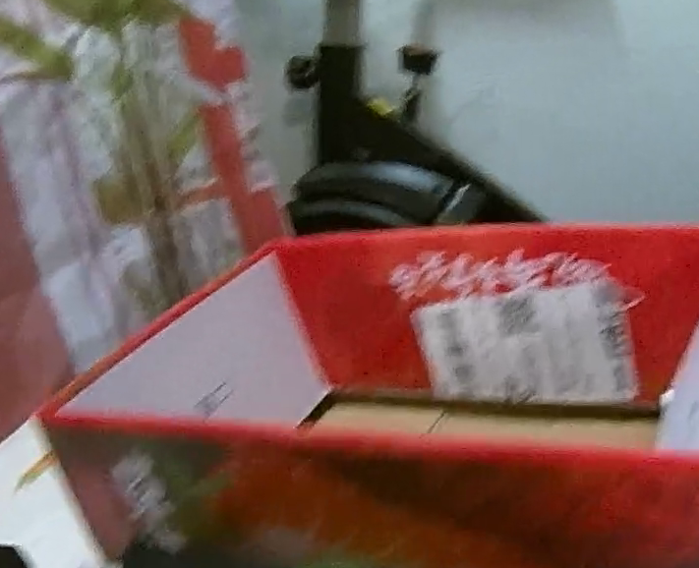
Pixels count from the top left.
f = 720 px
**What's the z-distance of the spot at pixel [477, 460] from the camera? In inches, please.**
8.5 inches

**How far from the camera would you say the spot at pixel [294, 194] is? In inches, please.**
45.3 inches

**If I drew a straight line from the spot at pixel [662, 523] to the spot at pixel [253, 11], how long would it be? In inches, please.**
50.0 inches

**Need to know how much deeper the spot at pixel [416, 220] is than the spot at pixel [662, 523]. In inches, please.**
32.4 inches

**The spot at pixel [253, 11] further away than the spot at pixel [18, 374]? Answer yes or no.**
yes

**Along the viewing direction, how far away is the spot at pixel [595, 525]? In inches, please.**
8.1 inches

